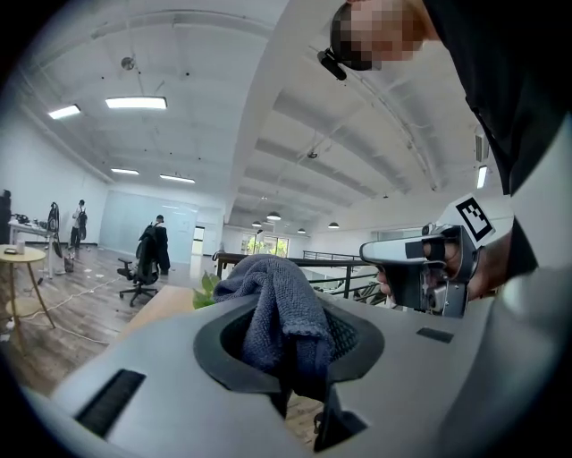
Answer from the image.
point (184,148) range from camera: 3.08 m
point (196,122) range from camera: 2.30 m
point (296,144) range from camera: 3.17 m
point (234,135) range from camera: 2.83 m
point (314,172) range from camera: 4.23 m
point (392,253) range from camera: 0.12 m
